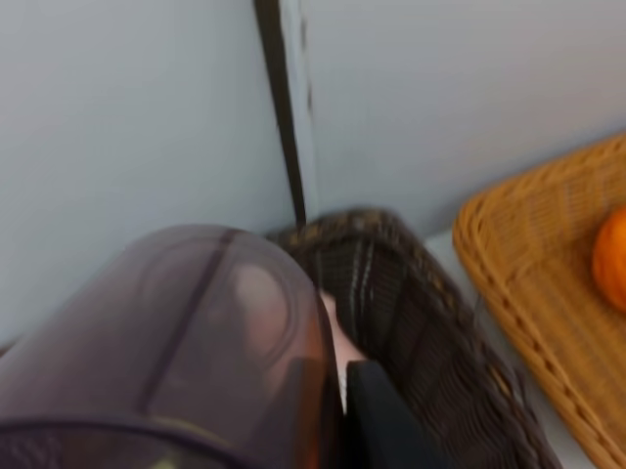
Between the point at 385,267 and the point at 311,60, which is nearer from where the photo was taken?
the point at 311,60

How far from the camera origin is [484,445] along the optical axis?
297 mm

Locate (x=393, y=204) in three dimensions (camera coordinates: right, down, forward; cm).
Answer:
(5.2, -2.2, 40.4)

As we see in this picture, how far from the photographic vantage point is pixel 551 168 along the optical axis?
0.379m

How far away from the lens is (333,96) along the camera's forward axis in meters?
0.301

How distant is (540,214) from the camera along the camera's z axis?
390 millimetres

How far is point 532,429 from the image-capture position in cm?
27.1

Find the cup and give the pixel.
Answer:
(167, 342)

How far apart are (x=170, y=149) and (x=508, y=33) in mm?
182

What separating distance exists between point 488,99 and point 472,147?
0.042 metres

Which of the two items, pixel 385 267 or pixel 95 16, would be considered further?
pixel 385 267

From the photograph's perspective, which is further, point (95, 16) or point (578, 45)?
point (578, 45)

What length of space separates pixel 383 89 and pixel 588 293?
19.7 cm

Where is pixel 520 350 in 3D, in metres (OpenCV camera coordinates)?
(0.101, 0.056, 0.298)

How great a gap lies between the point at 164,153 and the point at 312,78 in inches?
3.31

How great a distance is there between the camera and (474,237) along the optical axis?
1.136 feet

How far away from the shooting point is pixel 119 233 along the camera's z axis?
1.118 ft

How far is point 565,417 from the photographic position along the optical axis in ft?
0.910
